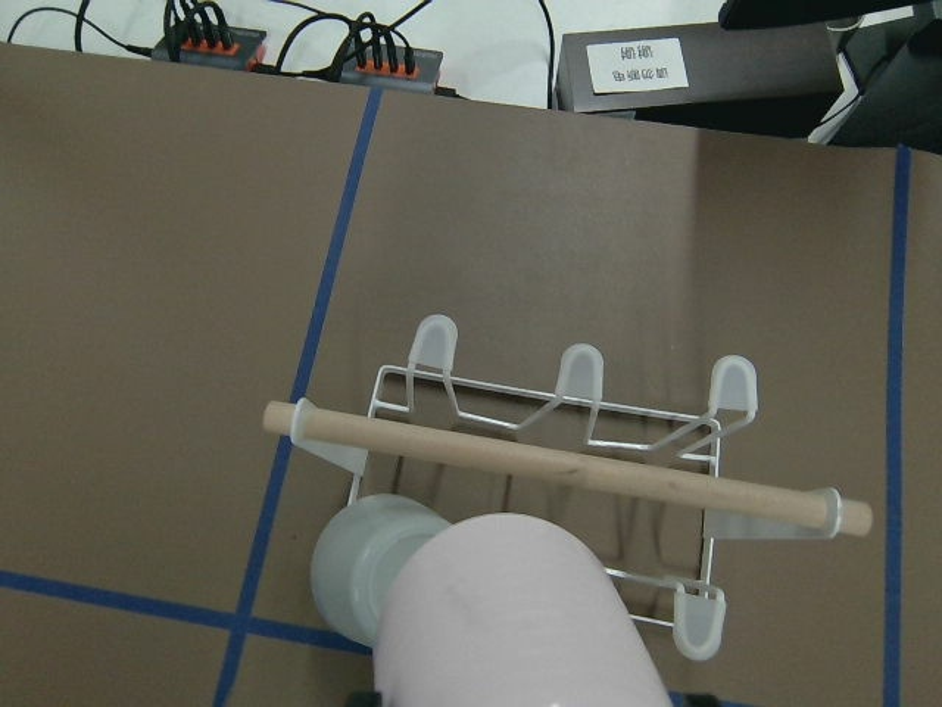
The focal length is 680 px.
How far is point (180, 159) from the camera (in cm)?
51.8
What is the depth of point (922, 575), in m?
0.427
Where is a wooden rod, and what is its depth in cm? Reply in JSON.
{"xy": [620, 477], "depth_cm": 27.6}
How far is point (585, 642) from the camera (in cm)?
13.4
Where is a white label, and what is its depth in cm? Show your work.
Location: (642, 65)
Endpoints: (590, 70), (683, 61)
Size in the image = √((683 - 590)² + (70 - 61)²) = 93 px
True size ≈ 7.9 cm
Depth = focal length × true size / size in the image = 680 × 7.9 / 93 = 57.8 cm
